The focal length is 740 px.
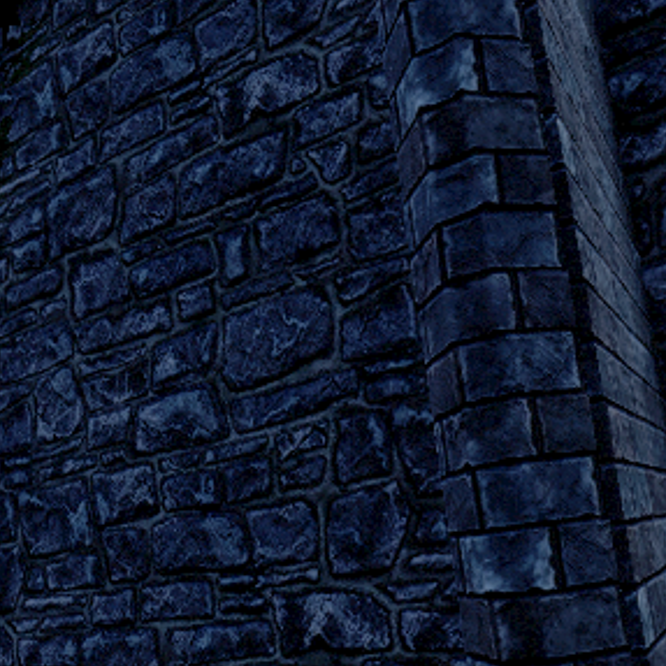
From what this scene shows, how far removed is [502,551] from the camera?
6.68 feet

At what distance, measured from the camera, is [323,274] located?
15.8ft

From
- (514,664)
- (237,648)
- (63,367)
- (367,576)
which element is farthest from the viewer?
(63,367)

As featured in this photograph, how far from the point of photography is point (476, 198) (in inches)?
90.5

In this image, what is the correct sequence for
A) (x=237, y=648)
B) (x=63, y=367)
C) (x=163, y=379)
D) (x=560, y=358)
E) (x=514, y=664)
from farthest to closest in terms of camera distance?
(x=63, y=367), (x=163, y=379), (x=237, y=648), (x=560, y=358), (x=514, y=664)

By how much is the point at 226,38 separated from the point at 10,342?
2.99 meters

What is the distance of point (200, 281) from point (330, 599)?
2.40 metres

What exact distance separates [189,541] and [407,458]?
5.80 feet

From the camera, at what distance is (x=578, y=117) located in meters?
2.90

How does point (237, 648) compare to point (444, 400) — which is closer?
point (444, 400)

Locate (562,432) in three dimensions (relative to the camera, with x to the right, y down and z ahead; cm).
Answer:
(67, 30, 211)

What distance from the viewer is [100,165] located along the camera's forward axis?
20.2 feet

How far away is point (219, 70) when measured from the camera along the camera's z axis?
5.64 m

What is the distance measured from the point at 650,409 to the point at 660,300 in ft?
2.78

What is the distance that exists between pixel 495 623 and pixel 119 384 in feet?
13.8

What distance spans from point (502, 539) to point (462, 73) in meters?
1.41

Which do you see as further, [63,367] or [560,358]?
[63,367]

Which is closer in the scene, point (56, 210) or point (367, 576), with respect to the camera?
point (367, 576)

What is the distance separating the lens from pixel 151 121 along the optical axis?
5.93 metres

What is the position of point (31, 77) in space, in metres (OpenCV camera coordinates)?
(-2.53, -2.07, 6.84)

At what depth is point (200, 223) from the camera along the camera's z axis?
5.48 m

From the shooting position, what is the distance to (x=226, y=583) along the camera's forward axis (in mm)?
4773

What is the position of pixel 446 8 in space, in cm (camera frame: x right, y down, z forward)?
(36, -97, 249)
